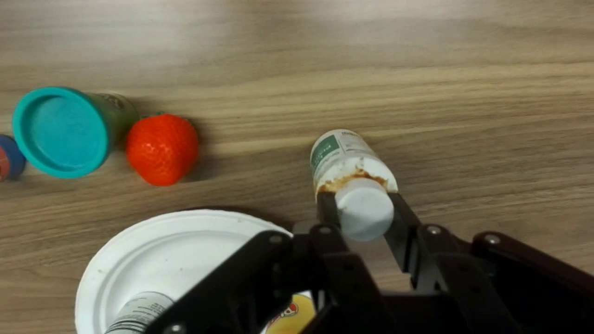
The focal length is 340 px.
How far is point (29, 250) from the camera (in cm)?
26.9
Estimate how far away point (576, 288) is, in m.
0.10
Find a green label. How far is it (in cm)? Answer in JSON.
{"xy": [326, 146], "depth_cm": 20.4}
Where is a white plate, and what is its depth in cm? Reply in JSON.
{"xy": [165, 252], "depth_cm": 26.4}
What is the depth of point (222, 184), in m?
0.25
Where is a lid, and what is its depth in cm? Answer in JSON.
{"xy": [58, 122], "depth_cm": 19.0}
